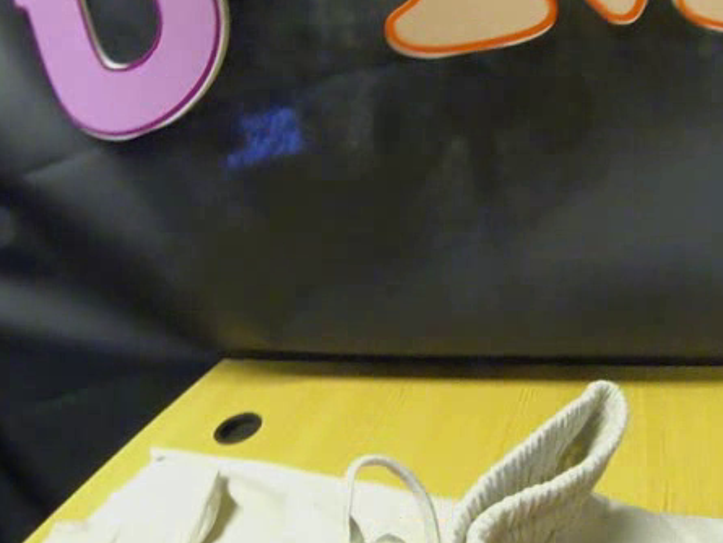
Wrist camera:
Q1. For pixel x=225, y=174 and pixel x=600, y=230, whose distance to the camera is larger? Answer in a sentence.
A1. Given pixel x=225, y=174 and pixel x=600, y=230, the farther one from the lens is pixel x=225, y=174.

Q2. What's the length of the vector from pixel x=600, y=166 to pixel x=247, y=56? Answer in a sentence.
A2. In the real scene, pixel x=600, y=166 and pixel x=247, y=56 are separated by 26.0 centimeters, point to point.

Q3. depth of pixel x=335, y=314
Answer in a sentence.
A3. The z-distance from the camera to pixel x=335, y=314 is 46.4 centimeters.

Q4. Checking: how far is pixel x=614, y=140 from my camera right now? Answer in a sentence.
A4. The estimated depth of pixel x=614, y=140 from the camera is 28.7 centimeters.

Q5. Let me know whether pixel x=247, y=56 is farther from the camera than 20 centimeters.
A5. yes

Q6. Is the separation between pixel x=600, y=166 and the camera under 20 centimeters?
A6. no

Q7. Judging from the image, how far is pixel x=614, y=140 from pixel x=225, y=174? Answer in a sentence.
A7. In the real scene, pixel x=614, y=140 and pixel x=225, y=174 are separated by 29.8 centimeters, point to point.

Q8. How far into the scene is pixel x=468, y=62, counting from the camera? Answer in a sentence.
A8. Pixel x=468, y=62 appears at a camera distance of 29.7 centimeters.

